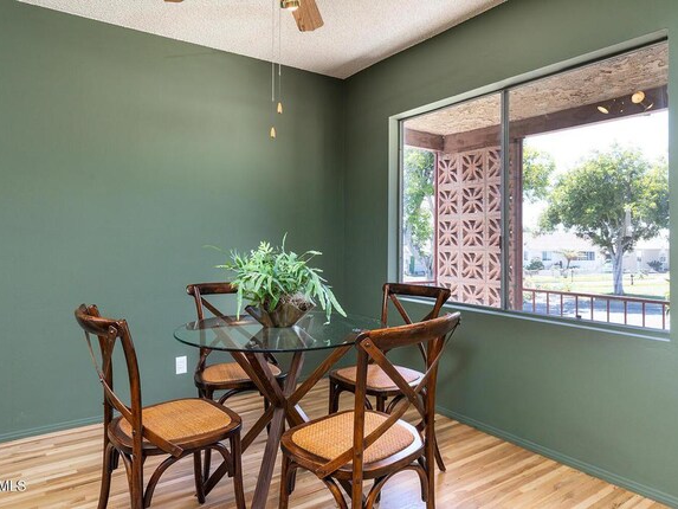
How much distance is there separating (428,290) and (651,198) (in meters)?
1.20

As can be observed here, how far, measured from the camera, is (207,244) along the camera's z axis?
3493 millimetres

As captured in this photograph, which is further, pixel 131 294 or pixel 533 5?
pixel 131 294

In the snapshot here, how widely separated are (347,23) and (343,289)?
2.11 meters

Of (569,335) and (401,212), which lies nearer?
(569,335)

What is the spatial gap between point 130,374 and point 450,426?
2101mm

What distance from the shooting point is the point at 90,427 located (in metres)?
3.04

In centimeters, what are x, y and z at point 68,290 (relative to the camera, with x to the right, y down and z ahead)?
(-172, 23, 302)

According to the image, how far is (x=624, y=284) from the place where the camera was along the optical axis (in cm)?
233

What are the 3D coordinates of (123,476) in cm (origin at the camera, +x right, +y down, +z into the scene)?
(-109, 113, 241)

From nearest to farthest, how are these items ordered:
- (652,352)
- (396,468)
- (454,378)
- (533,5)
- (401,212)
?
(396,468) < (652,352) < (533,5) < (454,378) < (401,212)

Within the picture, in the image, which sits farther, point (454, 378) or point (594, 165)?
point (454, 378)

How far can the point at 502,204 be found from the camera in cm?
291

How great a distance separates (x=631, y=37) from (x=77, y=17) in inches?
126

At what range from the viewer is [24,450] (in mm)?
2724

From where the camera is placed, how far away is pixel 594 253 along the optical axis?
2463 millimetres

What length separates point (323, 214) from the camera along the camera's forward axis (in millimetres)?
4056

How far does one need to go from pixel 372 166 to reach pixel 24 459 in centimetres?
299

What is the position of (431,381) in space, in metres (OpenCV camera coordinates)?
(0.35, 0.49, 1.78)

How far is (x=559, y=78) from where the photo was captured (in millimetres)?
2630

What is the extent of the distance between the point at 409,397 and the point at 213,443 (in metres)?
0.78

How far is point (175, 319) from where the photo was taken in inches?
132

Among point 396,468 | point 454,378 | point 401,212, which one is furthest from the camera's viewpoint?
point 401,212
